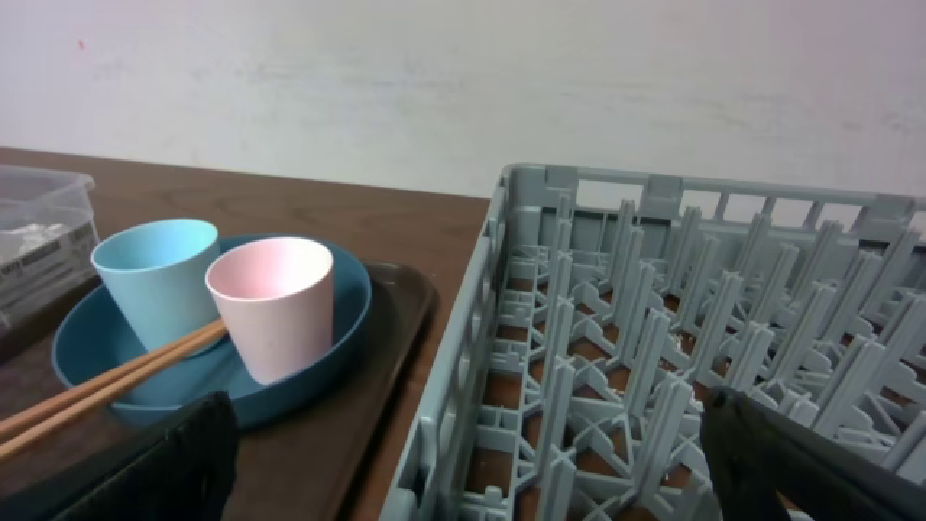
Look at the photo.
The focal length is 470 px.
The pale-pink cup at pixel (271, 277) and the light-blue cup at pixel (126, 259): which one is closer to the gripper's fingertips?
the pale-pink cup
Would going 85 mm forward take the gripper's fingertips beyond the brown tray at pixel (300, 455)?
no
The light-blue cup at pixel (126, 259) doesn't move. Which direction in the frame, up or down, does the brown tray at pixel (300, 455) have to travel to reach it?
up
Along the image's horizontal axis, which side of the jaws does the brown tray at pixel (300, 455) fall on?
left
